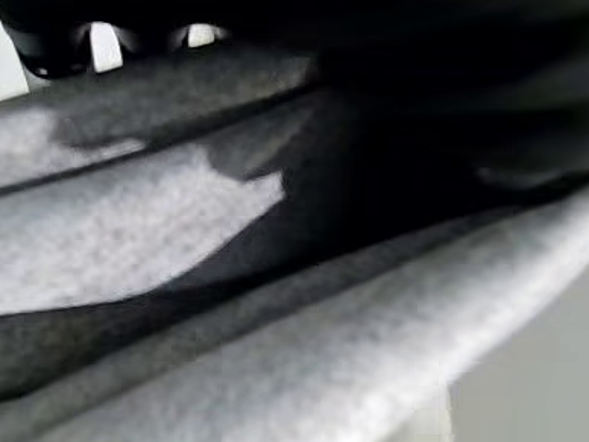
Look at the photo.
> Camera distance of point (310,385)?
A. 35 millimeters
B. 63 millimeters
B
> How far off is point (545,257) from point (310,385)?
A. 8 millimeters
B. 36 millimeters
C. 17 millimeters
B
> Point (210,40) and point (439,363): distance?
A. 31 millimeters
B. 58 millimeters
B
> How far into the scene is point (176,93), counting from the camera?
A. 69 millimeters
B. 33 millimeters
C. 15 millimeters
A
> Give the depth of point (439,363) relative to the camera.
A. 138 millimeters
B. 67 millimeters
B
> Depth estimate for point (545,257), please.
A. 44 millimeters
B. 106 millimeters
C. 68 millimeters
C
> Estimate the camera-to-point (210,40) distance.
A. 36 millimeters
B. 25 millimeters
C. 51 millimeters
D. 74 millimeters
D
